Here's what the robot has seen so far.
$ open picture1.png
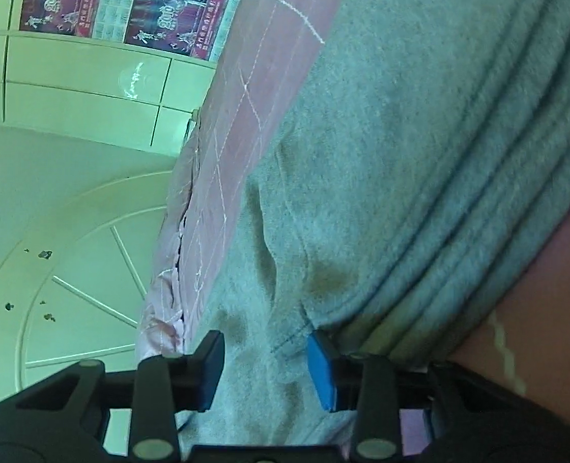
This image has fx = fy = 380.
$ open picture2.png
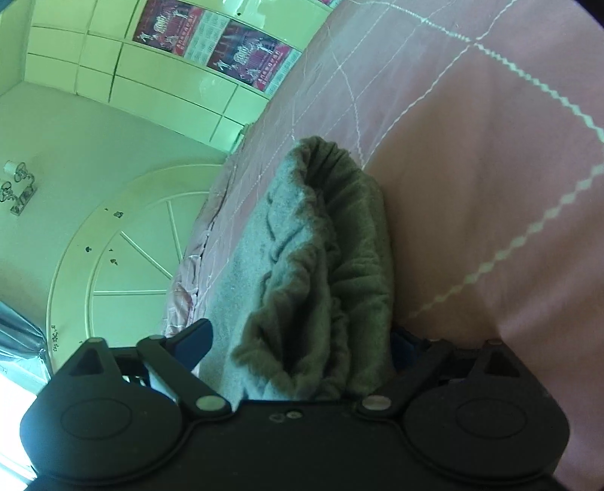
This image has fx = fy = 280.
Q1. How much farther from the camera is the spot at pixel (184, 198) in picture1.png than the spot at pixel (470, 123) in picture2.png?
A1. 1.08 meters

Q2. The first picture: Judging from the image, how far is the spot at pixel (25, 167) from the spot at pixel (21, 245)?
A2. 0.57 meters

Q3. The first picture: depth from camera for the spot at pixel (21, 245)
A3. 1.25 meters

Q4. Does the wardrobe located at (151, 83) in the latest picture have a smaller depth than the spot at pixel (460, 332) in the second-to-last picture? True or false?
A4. false

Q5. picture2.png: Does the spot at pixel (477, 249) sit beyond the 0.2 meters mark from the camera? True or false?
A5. false

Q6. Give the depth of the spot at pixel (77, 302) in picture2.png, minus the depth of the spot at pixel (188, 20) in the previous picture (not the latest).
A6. -0.65 meters

